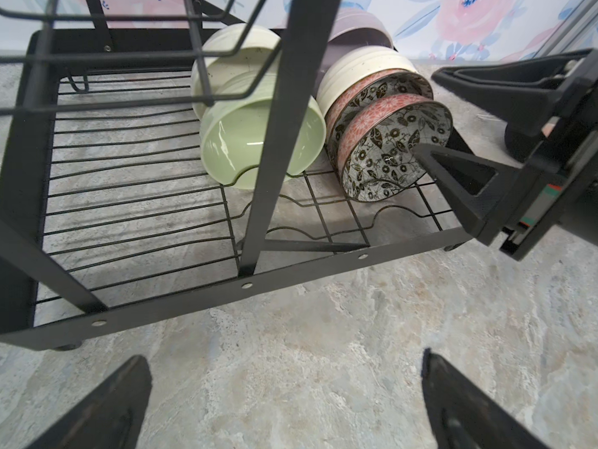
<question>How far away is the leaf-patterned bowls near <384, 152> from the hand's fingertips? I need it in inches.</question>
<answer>10.1 inches</answer>
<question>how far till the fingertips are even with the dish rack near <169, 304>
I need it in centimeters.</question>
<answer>8.2 centimeters</answer>
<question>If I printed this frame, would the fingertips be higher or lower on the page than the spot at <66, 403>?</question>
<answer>higher</answer>
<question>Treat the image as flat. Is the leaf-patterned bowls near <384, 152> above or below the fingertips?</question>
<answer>above</answer>
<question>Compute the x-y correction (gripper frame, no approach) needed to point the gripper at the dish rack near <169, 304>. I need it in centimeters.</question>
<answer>8.1 centimeters to the left and 5.6 centimeters down</answer>
